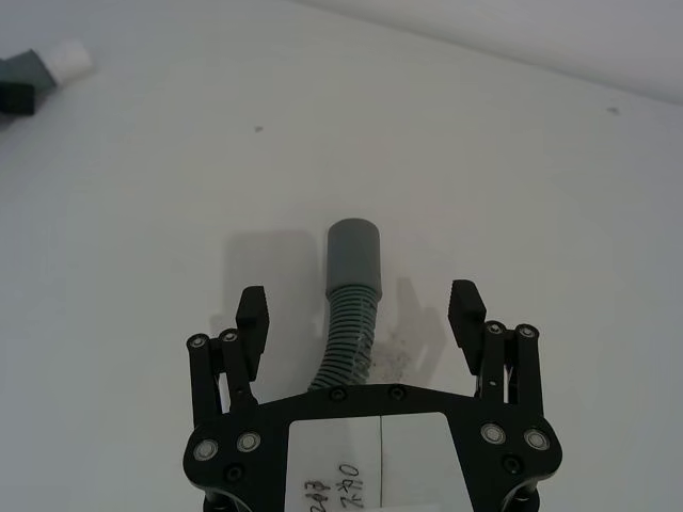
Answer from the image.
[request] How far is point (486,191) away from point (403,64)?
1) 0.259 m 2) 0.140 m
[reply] 2)
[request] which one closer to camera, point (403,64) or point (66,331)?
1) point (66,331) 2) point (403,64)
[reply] 1)
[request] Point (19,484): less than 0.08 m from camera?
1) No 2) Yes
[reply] 1)
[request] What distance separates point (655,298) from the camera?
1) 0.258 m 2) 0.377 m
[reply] 1)
